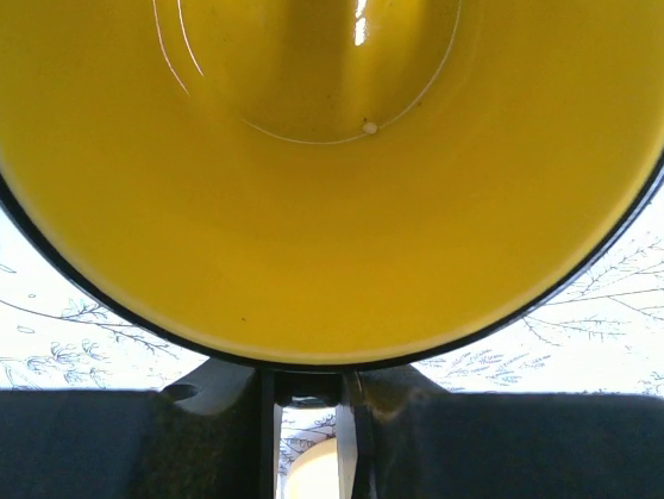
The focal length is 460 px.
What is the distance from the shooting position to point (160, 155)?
102 mm

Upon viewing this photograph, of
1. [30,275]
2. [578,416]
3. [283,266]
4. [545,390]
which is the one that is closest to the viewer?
[578,416]

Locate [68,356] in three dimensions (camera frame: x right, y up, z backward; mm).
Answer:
(-117, -48, -202)

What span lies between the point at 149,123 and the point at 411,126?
2.70 inches

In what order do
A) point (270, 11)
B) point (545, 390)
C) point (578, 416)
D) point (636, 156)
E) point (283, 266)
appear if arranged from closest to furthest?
1. point (578, 416)
2. point (636, 156)
3. point (283, 266)
4. point (270, 11)
5. point (545, 390)

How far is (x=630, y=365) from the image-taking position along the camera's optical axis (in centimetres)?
22.3

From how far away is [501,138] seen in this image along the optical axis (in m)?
0.103

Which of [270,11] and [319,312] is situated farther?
[270,11]

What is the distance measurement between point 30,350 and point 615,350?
26.6 centimetres

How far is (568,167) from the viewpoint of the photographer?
0.280 feet

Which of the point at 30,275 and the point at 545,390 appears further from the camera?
the point at 545,390

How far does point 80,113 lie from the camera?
0.277 ft

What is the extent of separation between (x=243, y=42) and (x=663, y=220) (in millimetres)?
171

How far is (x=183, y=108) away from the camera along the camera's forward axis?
118 mm

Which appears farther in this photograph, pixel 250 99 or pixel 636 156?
pixel 250 99

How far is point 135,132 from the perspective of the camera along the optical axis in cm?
9.8

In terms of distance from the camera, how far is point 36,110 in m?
0.075

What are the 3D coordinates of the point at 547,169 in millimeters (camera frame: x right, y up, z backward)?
(41, 15, -89)

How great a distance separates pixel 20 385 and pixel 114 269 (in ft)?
0.596

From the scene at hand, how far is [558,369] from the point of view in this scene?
0.730 feet

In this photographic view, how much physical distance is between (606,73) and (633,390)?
20.8cm

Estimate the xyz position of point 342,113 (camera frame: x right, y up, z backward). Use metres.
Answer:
(0.003, 0.040, -0.136)
